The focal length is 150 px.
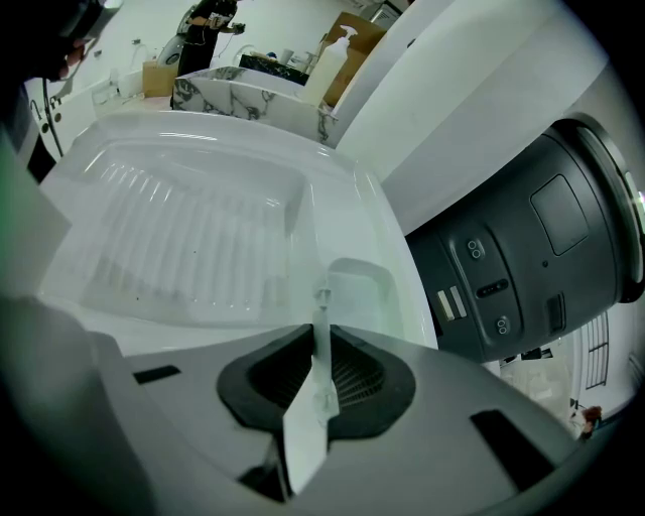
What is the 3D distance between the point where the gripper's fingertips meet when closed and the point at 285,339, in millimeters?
26

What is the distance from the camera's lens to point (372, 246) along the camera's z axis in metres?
0.169

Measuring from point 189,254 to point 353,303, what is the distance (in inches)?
6.75

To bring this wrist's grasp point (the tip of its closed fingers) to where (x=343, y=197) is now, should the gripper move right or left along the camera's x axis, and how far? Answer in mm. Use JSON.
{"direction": "right", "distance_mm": 36}

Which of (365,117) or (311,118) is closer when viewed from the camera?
(365,117)

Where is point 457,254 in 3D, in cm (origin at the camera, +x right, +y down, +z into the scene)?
(37.3, 0.4, 33.8)

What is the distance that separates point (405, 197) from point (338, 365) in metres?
0.302

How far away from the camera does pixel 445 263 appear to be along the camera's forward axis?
14.38 inches

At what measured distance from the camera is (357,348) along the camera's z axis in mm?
73

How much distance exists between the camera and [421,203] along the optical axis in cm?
29.2

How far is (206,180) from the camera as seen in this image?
15.6 centimetres

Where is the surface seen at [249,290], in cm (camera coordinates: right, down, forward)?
(-7.7, 4.0, 15.0)

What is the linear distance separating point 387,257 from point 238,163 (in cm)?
21.5

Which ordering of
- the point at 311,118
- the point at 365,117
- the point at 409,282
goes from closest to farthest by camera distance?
the point at 409,282, the point at 365,117, the point at 311,118

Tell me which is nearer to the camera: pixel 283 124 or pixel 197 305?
pixel 197 305

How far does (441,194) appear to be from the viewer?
26.8cm

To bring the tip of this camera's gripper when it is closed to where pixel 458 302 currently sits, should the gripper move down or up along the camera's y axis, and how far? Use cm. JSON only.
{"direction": "down", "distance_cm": 9.1}

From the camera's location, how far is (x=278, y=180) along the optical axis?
0.622ft

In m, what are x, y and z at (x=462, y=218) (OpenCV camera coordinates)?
(0.379, -0.094, 0.319)

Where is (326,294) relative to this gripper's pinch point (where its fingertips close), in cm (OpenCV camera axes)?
(1.0, -2.2, 0.5)

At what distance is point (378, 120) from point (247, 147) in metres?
0.241

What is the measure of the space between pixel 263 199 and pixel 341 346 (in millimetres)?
197

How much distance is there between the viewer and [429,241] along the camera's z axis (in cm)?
40.2

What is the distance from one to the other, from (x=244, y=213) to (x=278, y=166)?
7.5 cm

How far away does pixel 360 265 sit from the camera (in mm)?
154

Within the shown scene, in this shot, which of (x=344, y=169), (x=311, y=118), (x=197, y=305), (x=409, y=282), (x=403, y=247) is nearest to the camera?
(x=197, y=305)

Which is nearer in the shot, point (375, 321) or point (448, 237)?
point (375, 321)
